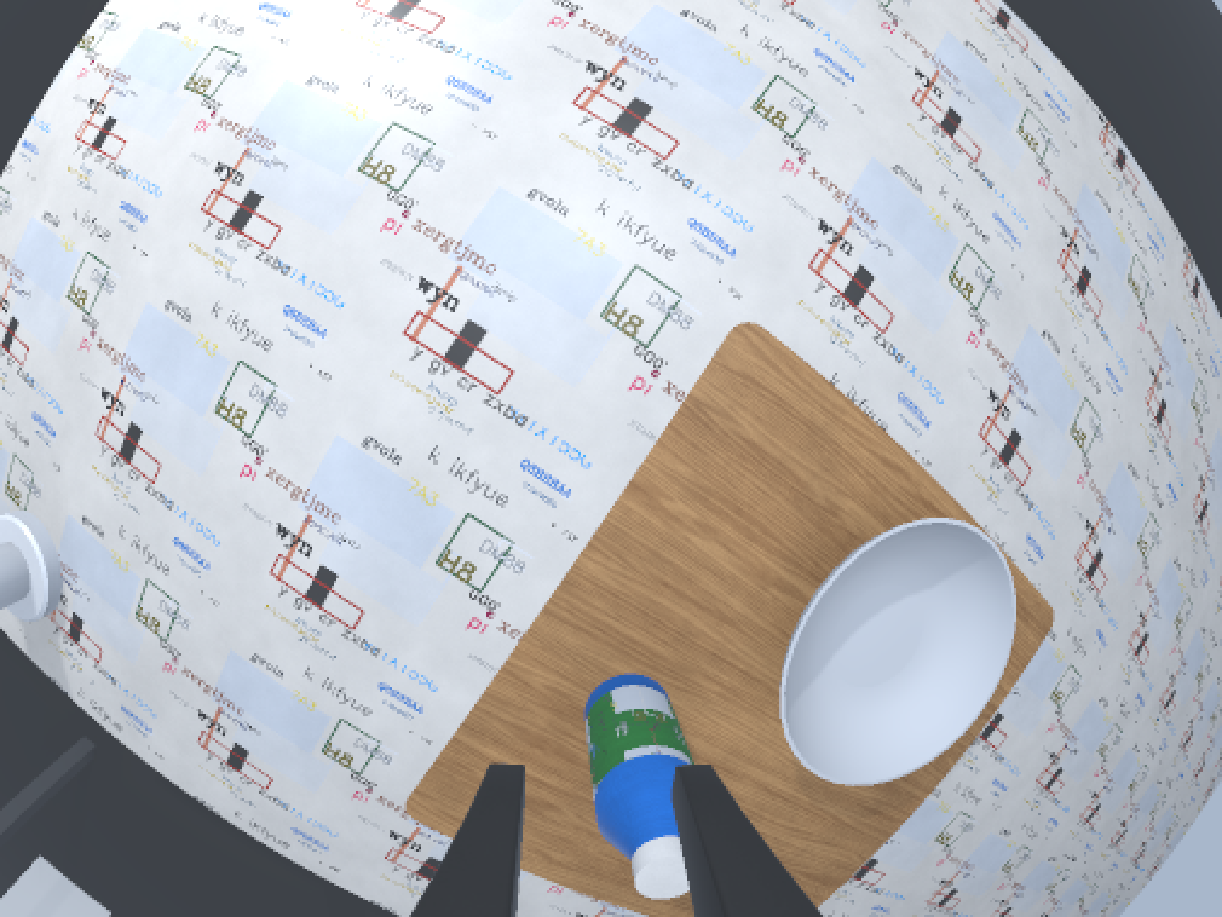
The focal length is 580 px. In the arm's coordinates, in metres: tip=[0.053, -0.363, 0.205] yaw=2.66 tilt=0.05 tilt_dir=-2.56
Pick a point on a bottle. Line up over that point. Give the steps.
Bottle: at (637, 777)
Going straight down, the gripper lands at: (564, 520)
Error right in the picture ≈ 0.035 m
Error up in the picture ≈ -0.101 m
Picture right, in the arm's axes = (cos(yaw), sin(yaw)) = (cos(2.66), sin(2.66)) = (-0.886, 0.463)
Picture up, in the arm's axes = (-sin(yaw), cos(yaw)) = (-0.463, -0.886)
Move = error right × picture right + error up × picture up = 0.035 × (-0.886, 0.463) + (-0.101) × (-0.463, -0.886) = (0.016, 0.106) m
New position = tip + move = (0.053, -0.363) + (0.016, 0.106) = (0.069, -0.257) m
Distance to move = √(0.016² + 0.106²) = 0.107 m
Lined up already (within 0.02 m)? 0.107 ≥ 0.02, so no
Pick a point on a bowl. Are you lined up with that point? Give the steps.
Bowl: at (898, 652)
Going straight down, the gripper lands at: (564, 520)
Error right in the picture ≈ 0.241 m
Error up in the picture ≈ -0.090 m
Picture right, in the arm's axes = (cos(yaw), sin(yaw)) = (cos(2.66), sin(2.66)) = (-0.886, 0.463)
Picture up, in the arm's axes = (-sin(yaw), cos(yaw)) = (-0.463, -0.886)
Move = error right × picture right + error up × picture up = 0.241 × (-0.886, 0.463) + (-0.090) × (-0.463, -0.886) = (-0.172, 0.191) m
New position = tip + move = (0.053, -0.363) + (-0.172, 0.191) = (-0.119, -0.172) m
Distance to move = √((-0.172)² + 0.191²) = 0.257 m
Lined up (within 0.02 m)? 0.257 ≥ 0.02, so no
